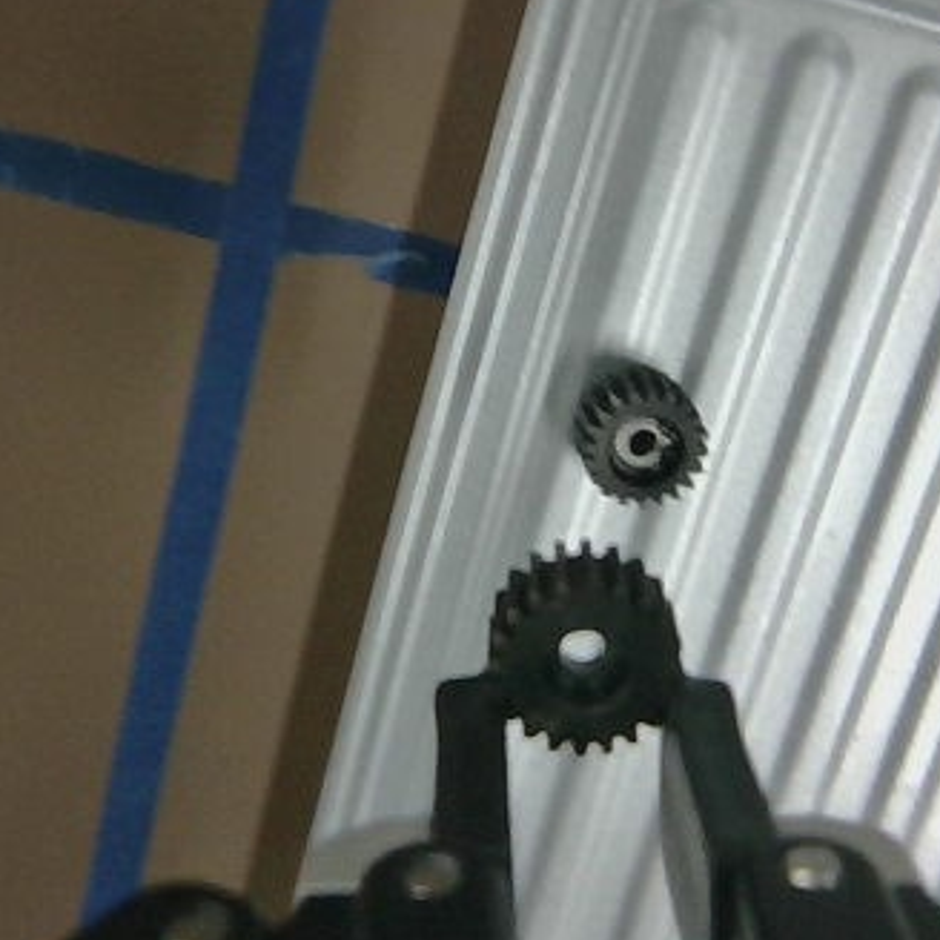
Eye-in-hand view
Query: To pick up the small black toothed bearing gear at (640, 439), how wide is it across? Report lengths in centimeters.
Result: 1.9 cm wide.
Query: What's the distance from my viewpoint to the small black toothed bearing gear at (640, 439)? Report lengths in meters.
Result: Approximately 0.221 m.
